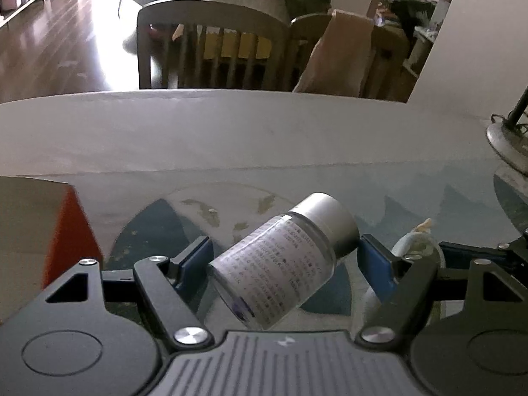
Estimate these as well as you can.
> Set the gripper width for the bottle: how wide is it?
I'd put it at 3.8 cm.
